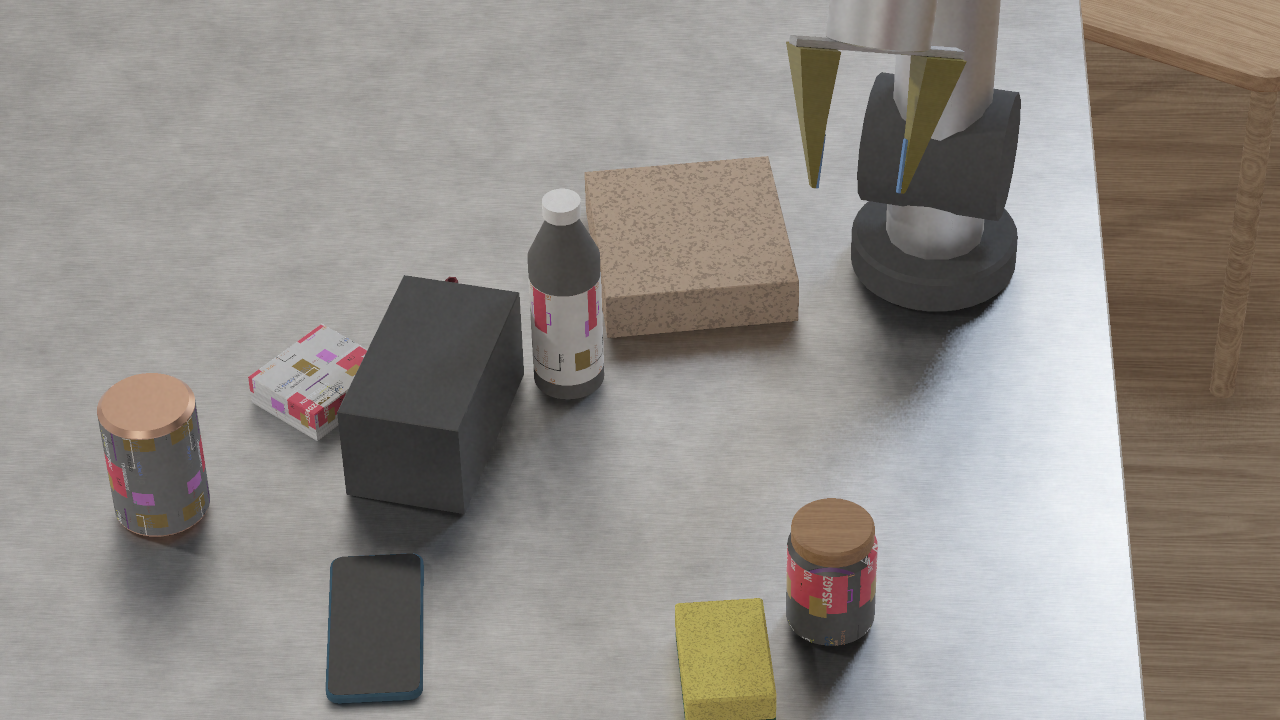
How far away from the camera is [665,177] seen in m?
2.608

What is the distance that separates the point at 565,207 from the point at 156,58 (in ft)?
2.079

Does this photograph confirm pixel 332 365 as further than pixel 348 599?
Yes

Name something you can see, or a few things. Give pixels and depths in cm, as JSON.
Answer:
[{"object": "can", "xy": [154, 454], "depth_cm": 229.0}, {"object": "bottle", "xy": [565, 301], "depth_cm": 239.4}]

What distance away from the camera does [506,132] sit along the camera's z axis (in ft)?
8.967

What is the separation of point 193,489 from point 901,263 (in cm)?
61.7

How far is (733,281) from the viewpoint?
98.48 inches

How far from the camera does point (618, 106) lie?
2759 mm

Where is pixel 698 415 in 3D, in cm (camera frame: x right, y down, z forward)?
(4.7, 4.4, 244.4)

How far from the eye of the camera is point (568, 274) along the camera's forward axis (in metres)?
2.378

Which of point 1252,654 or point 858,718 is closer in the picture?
point 858,718

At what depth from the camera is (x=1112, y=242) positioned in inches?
146.45

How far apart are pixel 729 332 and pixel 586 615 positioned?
342mm

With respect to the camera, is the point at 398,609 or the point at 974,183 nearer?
the point at 398,609

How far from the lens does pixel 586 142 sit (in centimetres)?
272.0

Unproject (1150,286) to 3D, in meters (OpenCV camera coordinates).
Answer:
(0.611, -0.088, 3.656)

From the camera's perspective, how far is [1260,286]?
143.77 inches

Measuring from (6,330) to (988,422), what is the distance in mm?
815
